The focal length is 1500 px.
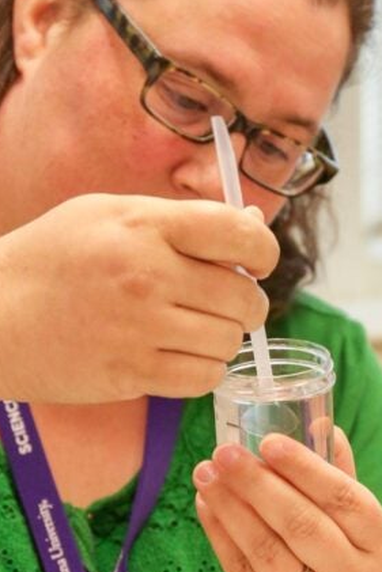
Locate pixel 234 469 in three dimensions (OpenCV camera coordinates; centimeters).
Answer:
(3, 12, 97)

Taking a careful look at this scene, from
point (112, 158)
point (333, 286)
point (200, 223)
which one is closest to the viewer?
point (200, 223)

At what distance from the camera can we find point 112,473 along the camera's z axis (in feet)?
4.30

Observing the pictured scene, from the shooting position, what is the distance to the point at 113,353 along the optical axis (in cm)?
91

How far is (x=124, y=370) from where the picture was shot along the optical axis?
3.02ft

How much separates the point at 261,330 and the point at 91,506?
335mm

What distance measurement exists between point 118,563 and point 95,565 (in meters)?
0.02

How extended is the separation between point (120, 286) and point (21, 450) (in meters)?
0.40

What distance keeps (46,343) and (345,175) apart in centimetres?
177

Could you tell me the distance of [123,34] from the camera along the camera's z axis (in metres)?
1.28

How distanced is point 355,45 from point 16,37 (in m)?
0.32

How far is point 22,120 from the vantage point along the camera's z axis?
1348 millimetres

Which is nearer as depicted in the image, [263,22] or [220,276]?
[220,276]

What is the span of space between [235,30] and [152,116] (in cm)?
10

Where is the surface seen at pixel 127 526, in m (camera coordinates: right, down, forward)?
(-0.06, 0.21, 1.29)

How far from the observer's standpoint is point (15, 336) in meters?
0.92

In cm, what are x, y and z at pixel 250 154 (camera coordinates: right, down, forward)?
(5, -12, 136)

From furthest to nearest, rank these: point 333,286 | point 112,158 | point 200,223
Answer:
point 333,286, point 112,158, point 200,223

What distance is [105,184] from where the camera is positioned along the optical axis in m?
1.28

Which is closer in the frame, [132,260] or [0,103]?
[132,260]

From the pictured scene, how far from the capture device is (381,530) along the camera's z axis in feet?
3.34

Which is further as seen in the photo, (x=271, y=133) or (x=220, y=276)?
(x=271, y=133)

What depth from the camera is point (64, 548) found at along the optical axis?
1222mm
